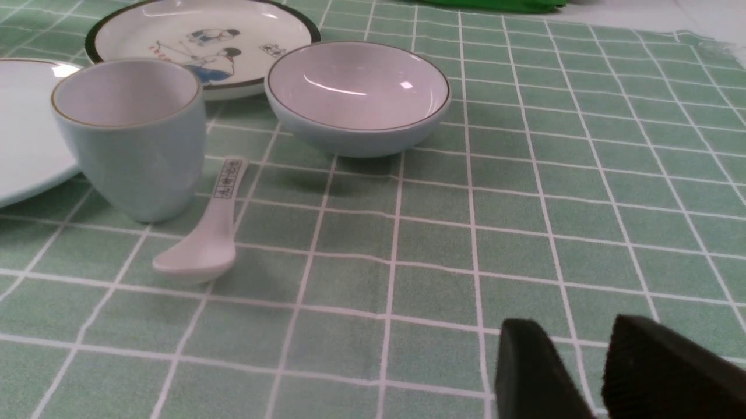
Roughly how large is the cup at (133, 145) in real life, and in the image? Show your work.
Physical size: about 9.3 cm
Opposite edges: (122, 59), (143, 222)
Apparent size = sqrt((143 - 122)^2 + (222 - 59)^2) = 164 px
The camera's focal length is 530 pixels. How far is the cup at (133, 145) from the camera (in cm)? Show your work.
Depth = focal length * physical size / apparent size = 530 * 9.3 / 164 = 30.1 cm
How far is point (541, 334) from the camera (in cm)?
10.2
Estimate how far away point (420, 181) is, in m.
0.362
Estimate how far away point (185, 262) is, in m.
0.273
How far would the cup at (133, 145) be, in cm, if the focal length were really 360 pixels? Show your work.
Depth = focal length * physical size / apparent size = 360 * 9.3 / 164 = 20.4 cm
